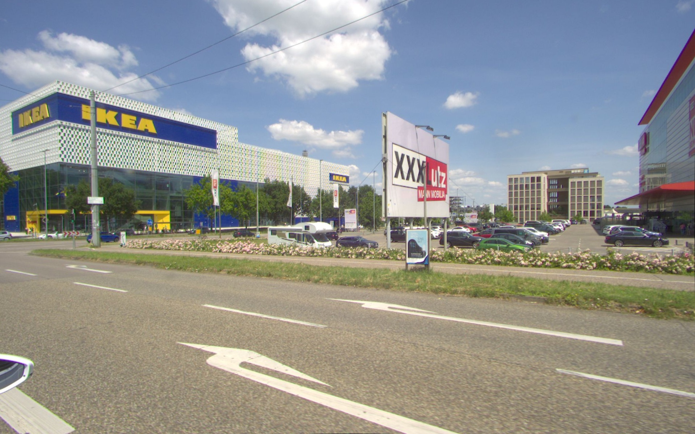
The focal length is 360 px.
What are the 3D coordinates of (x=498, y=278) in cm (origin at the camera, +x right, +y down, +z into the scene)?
(347, 122, 822)

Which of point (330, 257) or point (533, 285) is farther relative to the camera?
point (330, 257)

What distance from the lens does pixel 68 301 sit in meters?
7.27

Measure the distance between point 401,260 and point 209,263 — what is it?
727 centimetres

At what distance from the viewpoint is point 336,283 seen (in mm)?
9354

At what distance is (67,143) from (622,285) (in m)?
99.3

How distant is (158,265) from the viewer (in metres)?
14.1

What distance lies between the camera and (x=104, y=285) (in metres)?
9.37

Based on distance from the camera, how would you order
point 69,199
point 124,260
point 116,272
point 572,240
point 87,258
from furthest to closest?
point 69,199 > point 572,240 > point 87,258 > point 124,260 > point 116,272

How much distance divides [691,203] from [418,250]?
66.3m

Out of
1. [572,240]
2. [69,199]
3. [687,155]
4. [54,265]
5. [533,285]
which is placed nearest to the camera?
[533,285]

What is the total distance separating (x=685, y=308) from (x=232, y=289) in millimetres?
8822

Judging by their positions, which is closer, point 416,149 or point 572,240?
point 416,149

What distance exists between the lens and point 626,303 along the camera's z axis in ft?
20.6

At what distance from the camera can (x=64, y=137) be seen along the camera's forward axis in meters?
77.8

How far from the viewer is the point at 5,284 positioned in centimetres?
969

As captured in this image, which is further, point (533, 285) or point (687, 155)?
point (687, 155)

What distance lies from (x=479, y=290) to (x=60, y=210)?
9556 cm

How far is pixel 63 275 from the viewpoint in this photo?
11.4 metres

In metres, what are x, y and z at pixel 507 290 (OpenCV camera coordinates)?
(3.32, 1.34, 7.41)

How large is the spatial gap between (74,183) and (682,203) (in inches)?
4180

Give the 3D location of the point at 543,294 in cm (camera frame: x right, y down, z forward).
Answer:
(386, 135, 703)

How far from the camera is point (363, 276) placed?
9393 mm
